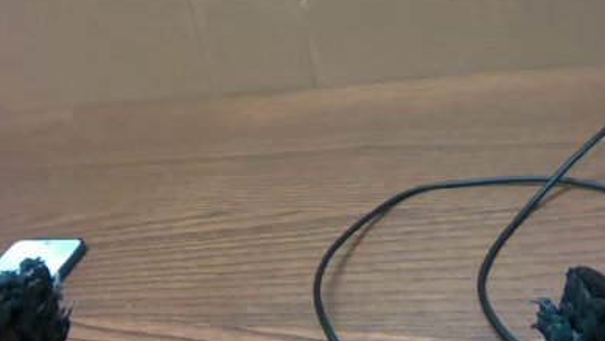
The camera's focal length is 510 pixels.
whats the distance to the phone at <61, 253> from the gripper fingers
Measure in cm. Number only. Answer: 40.0
